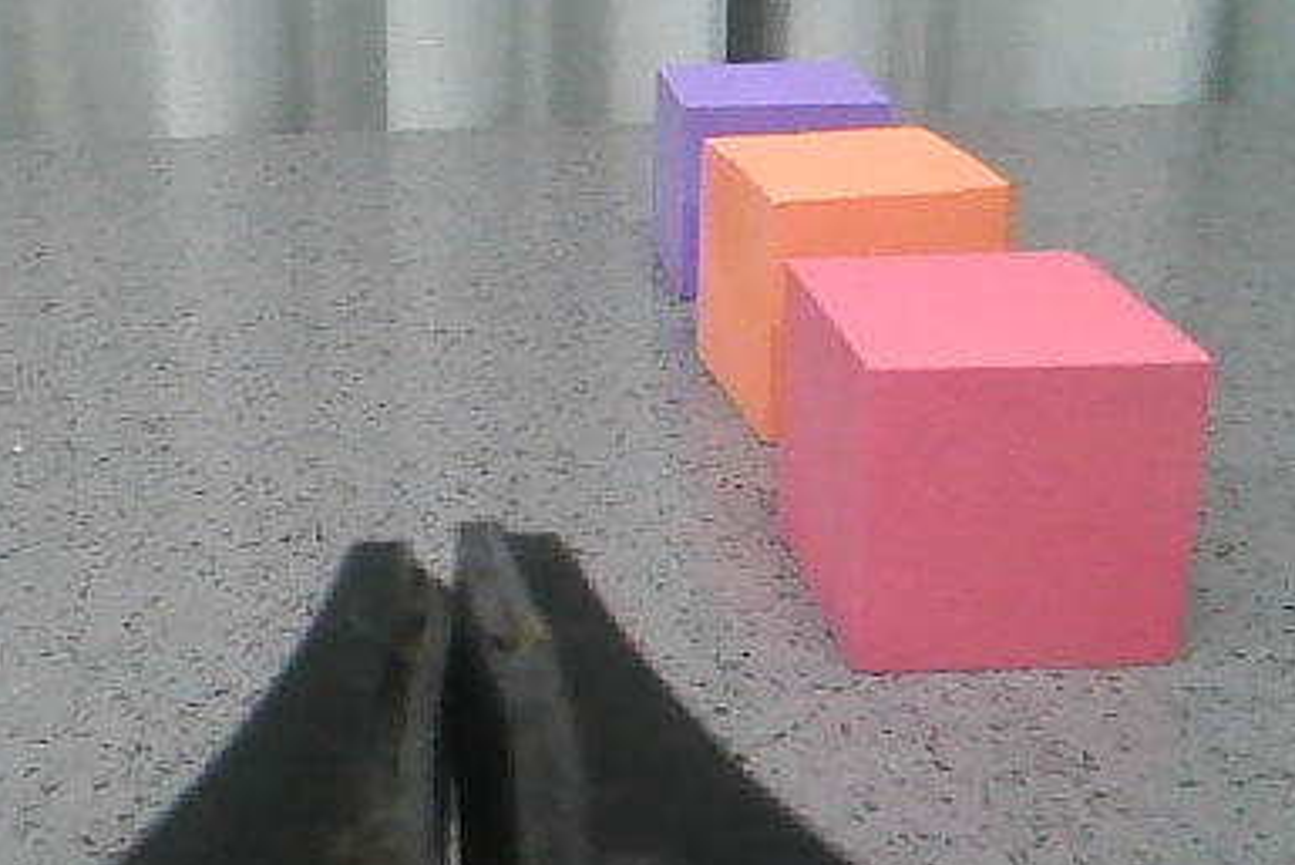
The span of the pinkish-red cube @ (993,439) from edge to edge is 3.2 inches.
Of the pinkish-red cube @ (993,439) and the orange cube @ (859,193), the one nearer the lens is the pinkish-red cube.
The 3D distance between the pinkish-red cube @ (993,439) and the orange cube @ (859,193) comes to 4.2 inches.
